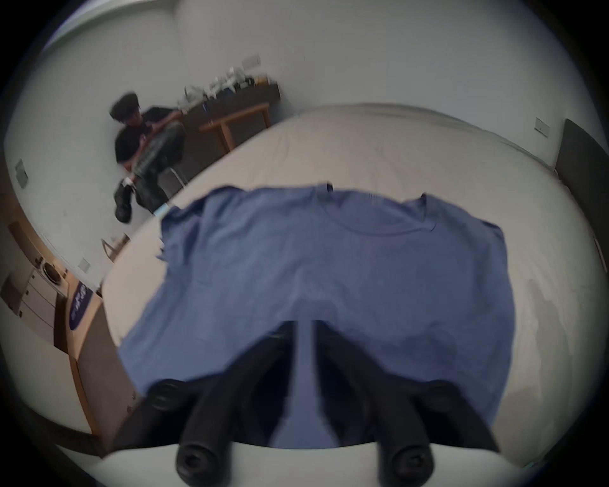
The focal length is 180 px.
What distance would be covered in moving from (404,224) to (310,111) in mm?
994

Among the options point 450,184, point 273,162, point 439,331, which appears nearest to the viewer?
point 439,331

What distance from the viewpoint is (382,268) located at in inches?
7.46

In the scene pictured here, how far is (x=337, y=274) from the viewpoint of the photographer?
19.6 centimetres

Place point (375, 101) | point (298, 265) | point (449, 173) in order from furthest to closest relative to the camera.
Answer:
1. point (375, 101)
2. point (449, 173)
3. point (298, 265)

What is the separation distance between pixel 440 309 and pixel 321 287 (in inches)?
5.15

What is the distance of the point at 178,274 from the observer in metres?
0.234

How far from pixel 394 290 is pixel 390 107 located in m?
1.083

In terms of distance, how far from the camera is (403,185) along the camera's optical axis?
0.273 metres

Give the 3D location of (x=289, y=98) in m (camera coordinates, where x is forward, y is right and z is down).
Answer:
(1.088, -0.116, -1.124)

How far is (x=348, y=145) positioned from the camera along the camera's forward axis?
0.417 meters

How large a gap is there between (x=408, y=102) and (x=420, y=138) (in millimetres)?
736

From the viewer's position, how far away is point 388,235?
0.213 metres

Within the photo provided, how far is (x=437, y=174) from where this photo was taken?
0.936 ft

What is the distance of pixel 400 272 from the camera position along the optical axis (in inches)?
7.15

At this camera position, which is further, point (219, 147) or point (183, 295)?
point (219, 147)

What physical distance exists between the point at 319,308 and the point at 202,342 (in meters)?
0.140

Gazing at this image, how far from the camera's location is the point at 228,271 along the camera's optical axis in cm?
22.3

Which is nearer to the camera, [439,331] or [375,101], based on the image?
[439,331]

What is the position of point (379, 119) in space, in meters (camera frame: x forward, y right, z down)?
(0.595, 0.313, -0.524)

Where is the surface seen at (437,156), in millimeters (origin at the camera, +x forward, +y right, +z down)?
(336, 335, -221)

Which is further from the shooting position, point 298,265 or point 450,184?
point 450,184

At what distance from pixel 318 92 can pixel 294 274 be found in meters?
1.360
